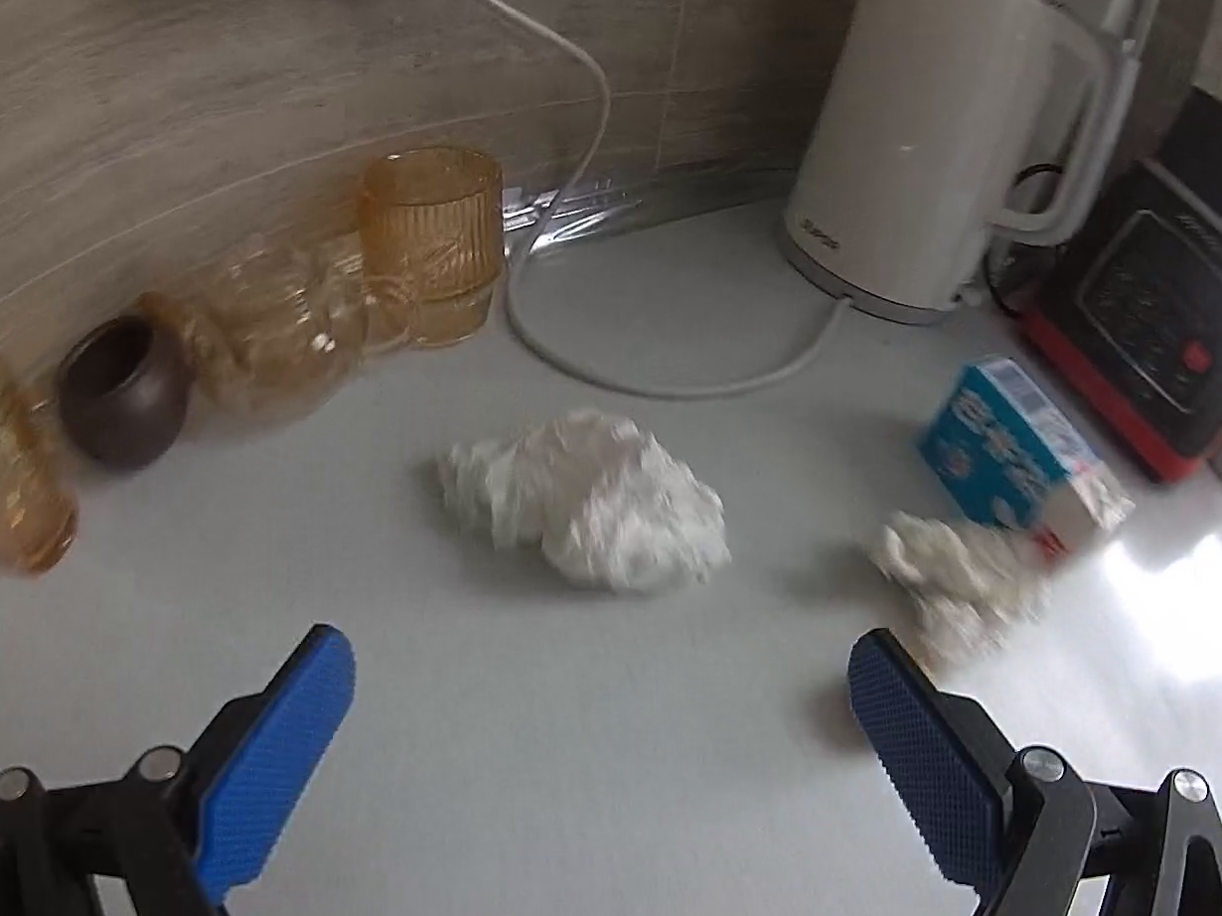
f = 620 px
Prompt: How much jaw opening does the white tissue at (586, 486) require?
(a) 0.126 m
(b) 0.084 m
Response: (b) 0.084 m

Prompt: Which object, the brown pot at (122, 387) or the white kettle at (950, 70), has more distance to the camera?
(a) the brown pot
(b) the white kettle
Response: (b) the white kettle

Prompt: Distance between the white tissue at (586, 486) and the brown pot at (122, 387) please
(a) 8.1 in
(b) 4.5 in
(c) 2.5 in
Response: (a) 8.1 in

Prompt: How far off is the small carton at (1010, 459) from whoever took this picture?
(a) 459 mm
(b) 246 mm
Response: (b) 246 mm

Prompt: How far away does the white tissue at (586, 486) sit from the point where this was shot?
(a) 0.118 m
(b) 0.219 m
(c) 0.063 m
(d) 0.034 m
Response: (b) 0.219 m

